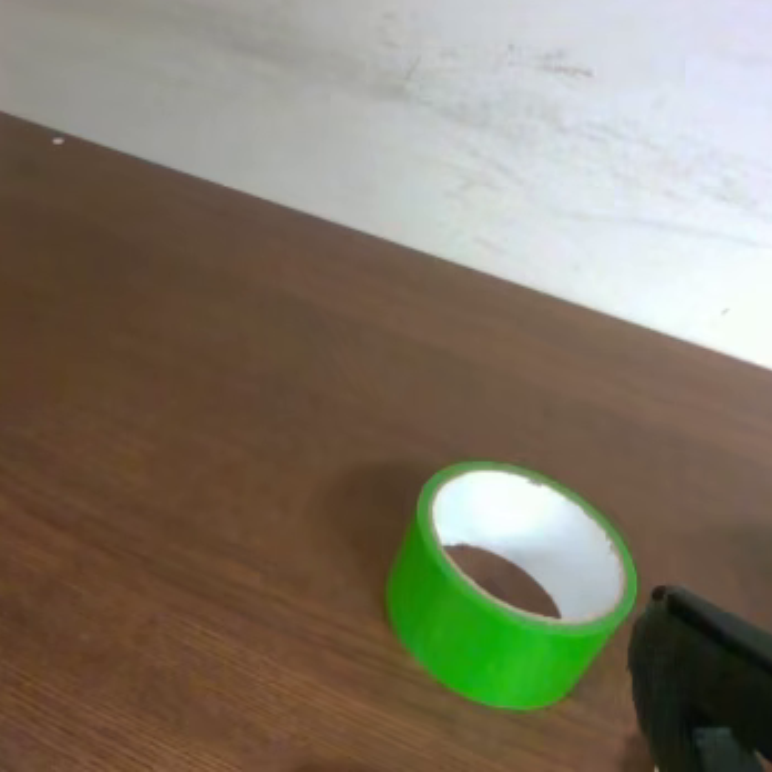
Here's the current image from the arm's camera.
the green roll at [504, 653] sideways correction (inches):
right: 3.0
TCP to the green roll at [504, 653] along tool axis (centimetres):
12.0
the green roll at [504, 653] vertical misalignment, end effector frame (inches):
down: 5.3
